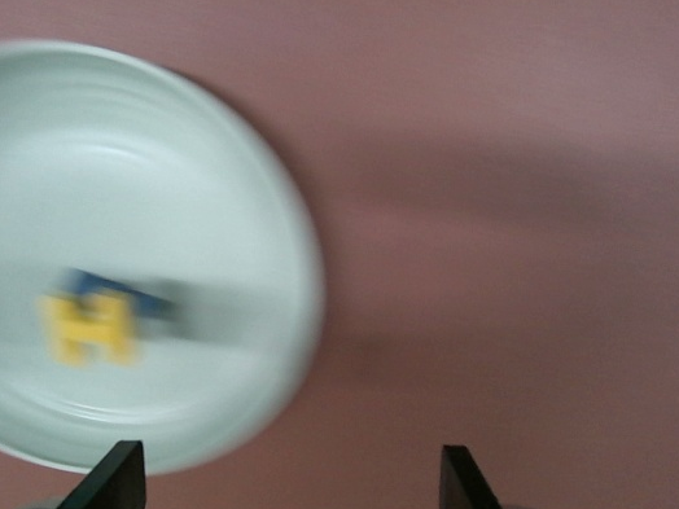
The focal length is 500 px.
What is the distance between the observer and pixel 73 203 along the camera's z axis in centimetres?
22.7

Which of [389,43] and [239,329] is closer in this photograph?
[389,43]

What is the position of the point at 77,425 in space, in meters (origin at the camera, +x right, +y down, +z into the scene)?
(-0.137, 0.089, 0.253)

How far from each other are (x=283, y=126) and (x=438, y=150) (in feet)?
0.23

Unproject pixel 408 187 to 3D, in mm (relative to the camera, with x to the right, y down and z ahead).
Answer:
(32, -31, 237)

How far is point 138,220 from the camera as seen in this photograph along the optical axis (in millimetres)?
231

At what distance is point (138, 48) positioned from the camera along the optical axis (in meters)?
0.21

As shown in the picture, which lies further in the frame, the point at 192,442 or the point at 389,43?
the point at 192,442

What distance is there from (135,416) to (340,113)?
0.610ft

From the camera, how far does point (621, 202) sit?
0.802 feet

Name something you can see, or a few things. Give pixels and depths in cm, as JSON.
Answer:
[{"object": "yellow letter", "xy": [93, 328], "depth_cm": 20.3}]

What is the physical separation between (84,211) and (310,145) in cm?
10.8

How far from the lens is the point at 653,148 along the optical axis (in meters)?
0.24

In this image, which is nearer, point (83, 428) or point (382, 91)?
point (382, 91)

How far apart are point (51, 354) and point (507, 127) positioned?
0.25 meters

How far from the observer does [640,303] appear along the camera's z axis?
0.854 feet

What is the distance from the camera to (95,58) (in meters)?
0.19

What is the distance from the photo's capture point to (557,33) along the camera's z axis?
22.1 cm
